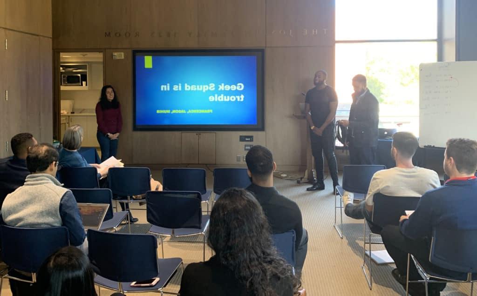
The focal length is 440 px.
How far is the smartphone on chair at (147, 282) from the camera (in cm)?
257.6
